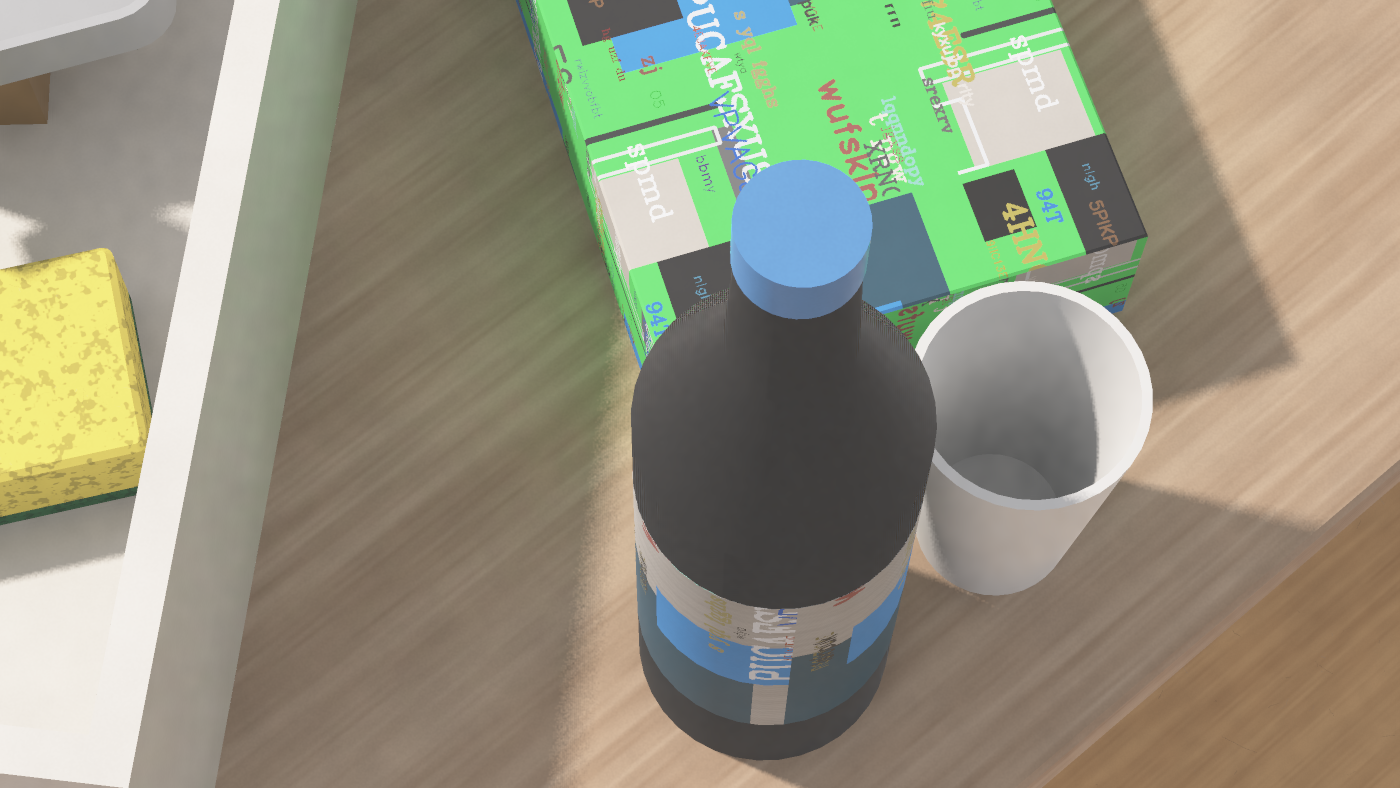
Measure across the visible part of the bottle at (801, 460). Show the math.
Physical size ≈ 7.3 cm
Edge pixels: (632, 460), (931, 460)
Apparent size = 931 − 632 = 299 px
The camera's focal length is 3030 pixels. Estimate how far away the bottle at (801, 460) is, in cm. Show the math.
Depth = focal length × physical size ÷ apparent size = 3030 × 7.3 ÷ 299 = 74.0 cm
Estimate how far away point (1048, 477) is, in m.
0.936
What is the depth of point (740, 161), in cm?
91.8
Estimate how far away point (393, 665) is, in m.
0.919
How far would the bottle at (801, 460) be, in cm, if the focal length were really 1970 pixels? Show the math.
Depth = focal length × physical size ÷ apparent size = 1970 × 7.3 ÷ 299 = 48.1 cm
